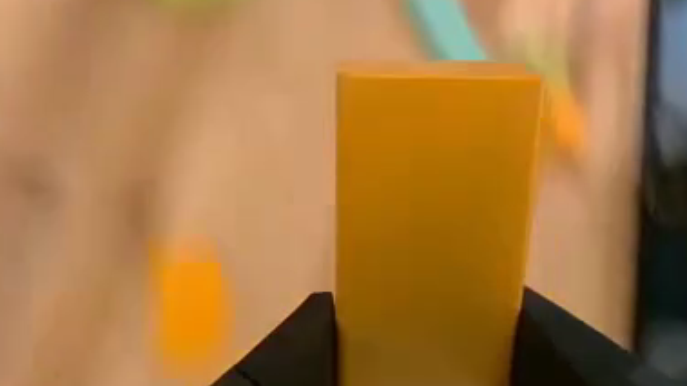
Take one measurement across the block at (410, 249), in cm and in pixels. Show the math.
Actual size ~ 2.9 cm
Endpoints: (337, 249), (526, 251)
Size in the image = sqrt((526 - 337)**2 + (251 - 249)**2) = 189 px
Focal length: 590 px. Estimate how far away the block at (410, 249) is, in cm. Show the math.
Depth = focal length * actual size / size in the image = 590 * 2.9 / 189 = 9.1 cm
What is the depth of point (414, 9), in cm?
37.1
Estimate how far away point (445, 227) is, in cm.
8.9
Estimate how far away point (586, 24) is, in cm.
46.1
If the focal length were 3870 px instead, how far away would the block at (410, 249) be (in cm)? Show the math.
Depth = focal length * actual size / size in the image = 3870 * 2.9 / 189 = 59.4 cm
